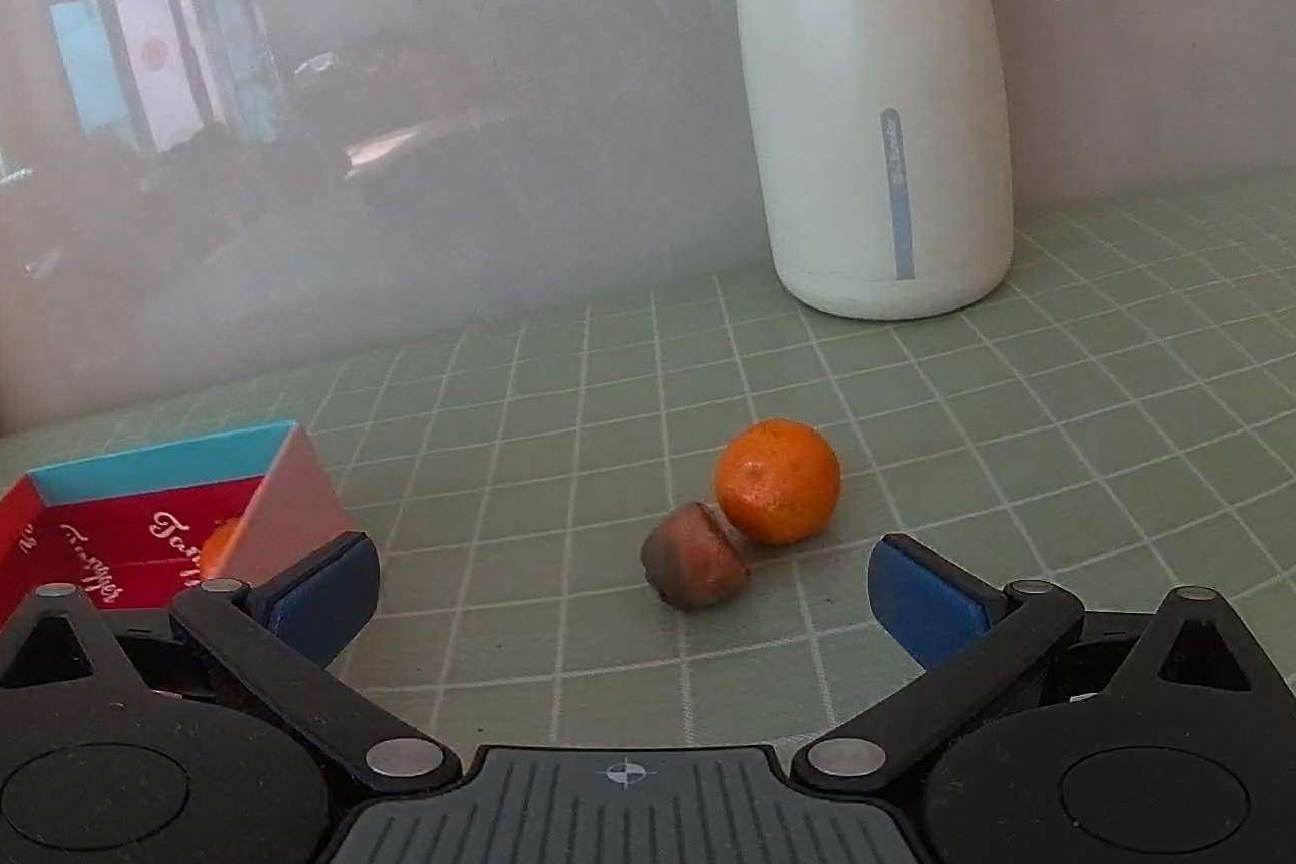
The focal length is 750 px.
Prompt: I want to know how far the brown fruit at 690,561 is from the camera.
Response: 0.205 meters

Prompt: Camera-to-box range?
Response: 0.282 meters

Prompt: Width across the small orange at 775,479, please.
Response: 0.039 meters

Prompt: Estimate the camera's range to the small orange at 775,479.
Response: 0.216 meters

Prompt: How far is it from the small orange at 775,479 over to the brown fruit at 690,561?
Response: 0.035 meters

